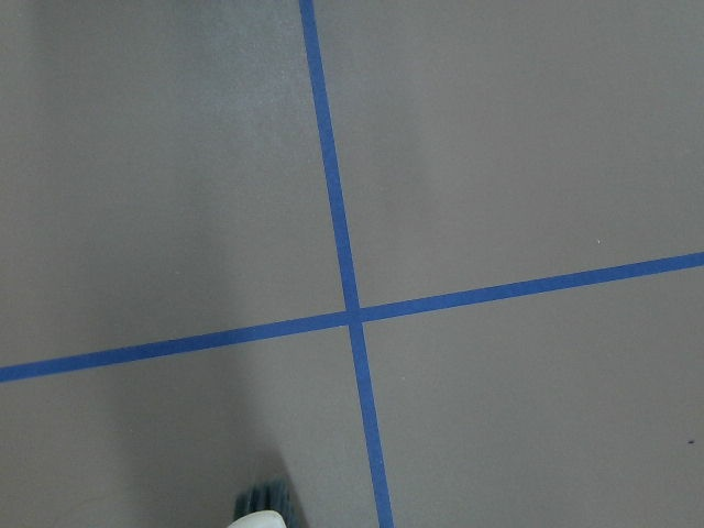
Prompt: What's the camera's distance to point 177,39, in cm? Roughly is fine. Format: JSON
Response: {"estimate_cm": 35}

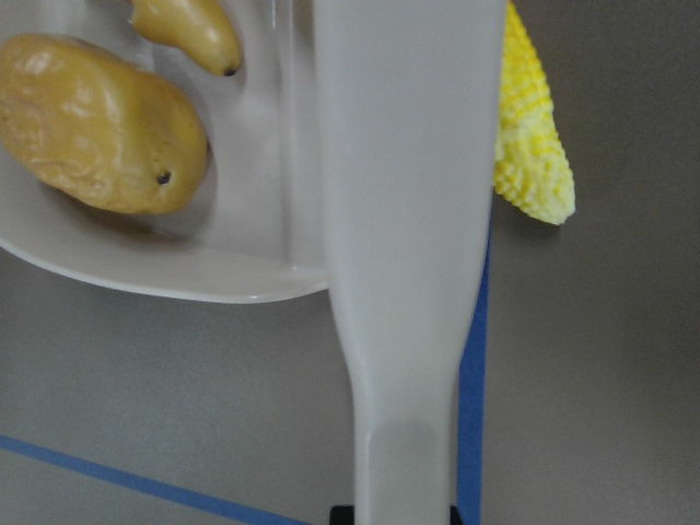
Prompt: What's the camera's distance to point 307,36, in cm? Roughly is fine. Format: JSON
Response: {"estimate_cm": 20}

